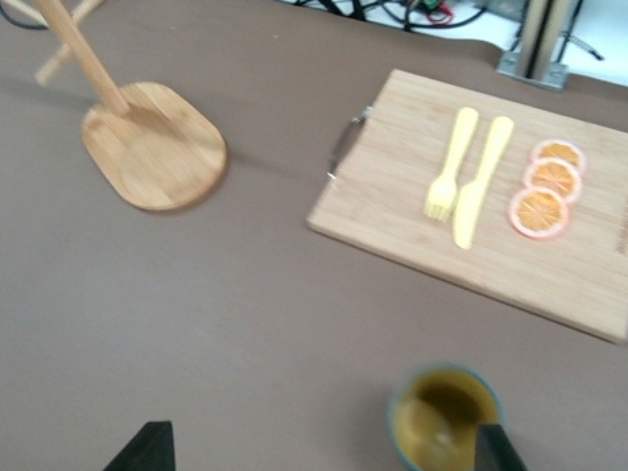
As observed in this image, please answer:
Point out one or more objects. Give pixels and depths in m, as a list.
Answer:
- cup (445, 418): 0.405 m

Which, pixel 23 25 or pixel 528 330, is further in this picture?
pixel 23 25

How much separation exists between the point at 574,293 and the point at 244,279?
32.9 centimetres

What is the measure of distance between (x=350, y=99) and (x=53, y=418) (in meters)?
0.476

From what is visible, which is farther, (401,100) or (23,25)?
(23,25)

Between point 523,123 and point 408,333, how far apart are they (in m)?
0.277

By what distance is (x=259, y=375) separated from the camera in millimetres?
490

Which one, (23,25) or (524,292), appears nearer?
(524,292)

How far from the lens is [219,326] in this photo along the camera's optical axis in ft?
1.709

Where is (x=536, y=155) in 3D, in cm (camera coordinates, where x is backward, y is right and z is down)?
(-53.9, 24.1, -8.7)

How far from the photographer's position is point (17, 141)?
69.3cm

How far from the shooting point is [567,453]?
41.3cm

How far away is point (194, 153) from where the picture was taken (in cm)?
62.5

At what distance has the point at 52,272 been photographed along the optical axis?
58.4 centimetres

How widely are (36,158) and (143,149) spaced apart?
0.145 metres

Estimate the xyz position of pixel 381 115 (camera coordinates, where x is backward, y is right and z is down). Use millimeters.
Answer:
(-603, 81, -141)

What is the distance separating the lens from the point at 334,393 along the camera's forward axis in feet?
1.542

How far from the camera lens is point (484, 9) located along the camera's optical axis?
70.0 cm
